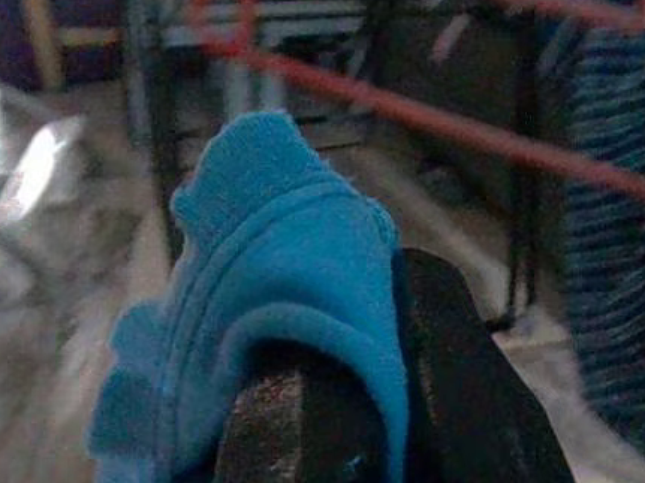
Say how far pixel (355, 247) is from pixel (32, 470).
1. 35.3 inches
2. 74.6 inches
1
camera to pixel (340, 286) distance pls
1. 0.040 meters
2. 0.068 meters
2
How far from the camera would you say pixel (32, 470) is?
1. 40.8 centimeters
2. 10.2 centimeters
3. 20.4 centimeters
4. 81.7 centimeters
4
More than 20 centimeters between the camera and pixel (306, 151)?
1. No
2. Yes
1
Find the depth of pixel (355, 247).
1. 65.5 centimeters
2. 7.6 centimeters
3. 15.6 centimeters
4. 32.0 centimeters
2
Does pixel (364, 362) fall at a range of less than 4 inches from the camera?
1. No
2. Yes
2
